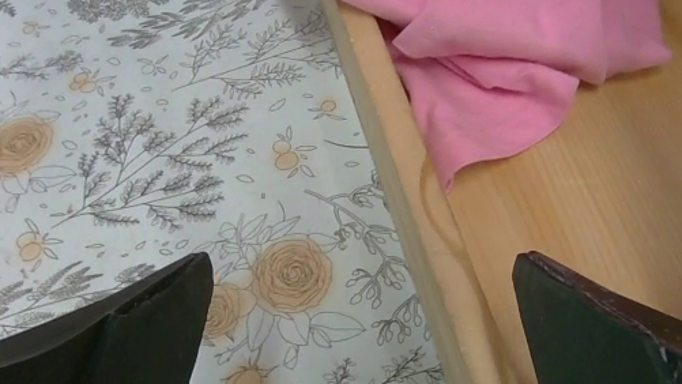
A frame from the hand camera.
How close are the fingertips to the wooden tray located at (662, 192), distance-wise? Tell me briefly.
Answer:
approx 196 millimetres
